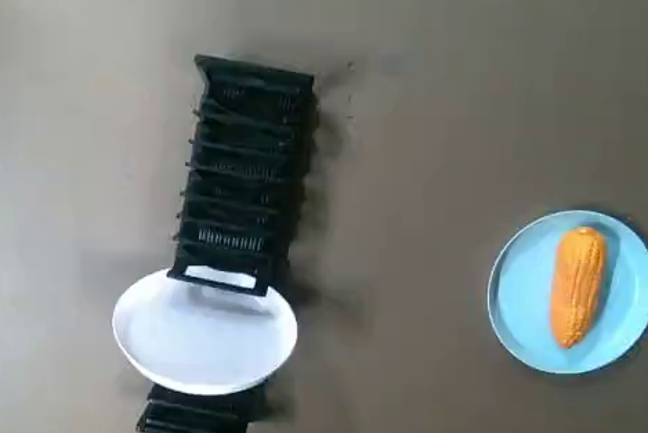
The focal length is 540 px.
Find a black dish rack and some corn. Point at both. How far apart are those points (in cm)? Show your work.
Black dish rack: pixel (257, 112), depth ≈ 57.6 cm
Corn: pixel (579, 270), depth ≈ 56.5 cm
Gap in the image plane ≈ 38.2 cm
Depth gap = 57.6 - 56.5 = 1.1 cm
Distance = sqrt(gap in the image plane^2 + depth gap^2) = sqrt(38.2^2 + 1.1^2) = 38.2 cm
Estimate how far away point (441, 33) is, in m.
0.578
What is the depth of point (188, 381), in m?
0.476
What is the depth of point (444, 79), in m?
0.585
